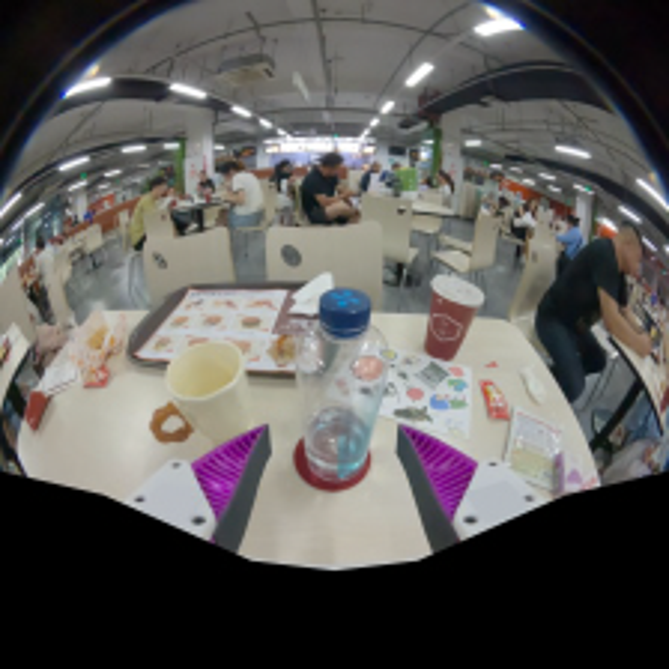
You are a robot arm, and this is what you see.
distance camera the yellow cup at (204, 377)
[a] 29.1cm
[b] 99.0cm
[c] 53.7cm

[a]

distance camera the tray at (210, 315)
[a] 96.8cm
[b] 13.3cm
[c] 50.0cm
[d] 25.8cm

[c]

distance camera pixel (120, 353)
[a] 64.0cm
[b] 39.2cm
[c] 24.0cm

[b]

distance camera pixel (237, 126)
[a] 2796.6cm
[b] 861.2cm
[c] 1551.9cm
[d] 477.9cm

[d]

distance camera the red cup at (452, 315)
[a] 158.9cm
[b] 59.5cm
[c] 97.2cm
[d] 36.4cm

[d]

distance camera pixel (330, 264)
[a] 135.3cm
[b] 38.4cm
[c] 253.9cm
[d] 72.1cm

[d]

